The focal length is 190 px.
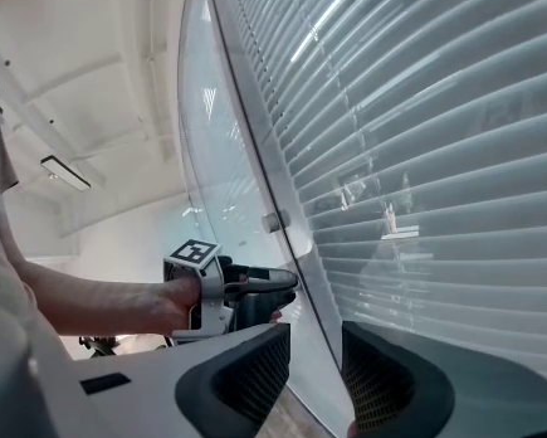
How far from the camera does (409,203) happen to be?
13.7 centimetres

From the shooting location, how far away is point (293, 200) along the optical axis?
29.8cm

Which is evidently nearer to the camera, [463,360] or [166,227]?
[463,360]

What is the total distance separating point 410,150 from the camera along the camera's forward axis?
12.3cm

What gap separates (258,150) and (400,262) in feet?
0.858

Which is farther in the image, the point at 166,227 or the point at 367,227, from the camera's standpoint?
the point at 166,227

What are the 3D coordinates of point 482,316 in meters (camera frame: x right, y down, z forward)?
(0.168, 0.082, 0.086)

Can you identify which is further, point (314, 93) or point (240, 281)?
point (240, 281)

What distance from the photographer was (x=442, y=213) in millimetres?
111

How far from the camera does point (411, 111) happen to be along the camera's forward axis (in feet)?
0.365

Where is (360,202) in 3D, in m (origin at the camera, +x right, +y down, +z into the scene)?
(0.092, -0.019, 0.188)

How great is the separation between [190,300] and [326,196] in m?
0.216

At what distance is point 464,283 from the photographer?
0.330 feet

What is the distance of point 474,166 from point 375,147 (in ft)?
0.288

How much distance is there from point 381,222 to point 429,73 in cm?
13.7

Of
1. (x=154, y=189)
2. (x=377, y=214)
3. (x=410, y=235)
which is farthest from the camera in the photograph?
(x=154, y=189)

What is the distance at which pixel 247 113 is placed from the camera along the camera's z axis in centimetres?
30.7

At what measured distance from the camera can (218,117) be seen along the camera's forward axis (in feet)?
1.593

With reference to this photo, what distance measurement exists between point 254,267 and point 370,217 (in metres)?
0.179

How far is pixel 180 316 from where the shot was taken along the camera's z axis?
0.214 metres

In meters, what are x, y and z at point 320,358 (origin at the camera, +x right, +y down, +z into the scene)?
(0.096, 0.329, 0.375)

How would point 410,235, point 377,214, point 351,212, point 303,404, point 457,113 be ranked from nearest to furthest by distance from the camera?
1. point 457,113
2. point 410,235
3. point 377,214
4. point 351,212
5. point 303,404

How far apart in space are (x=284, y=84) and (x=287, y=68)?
23 mm
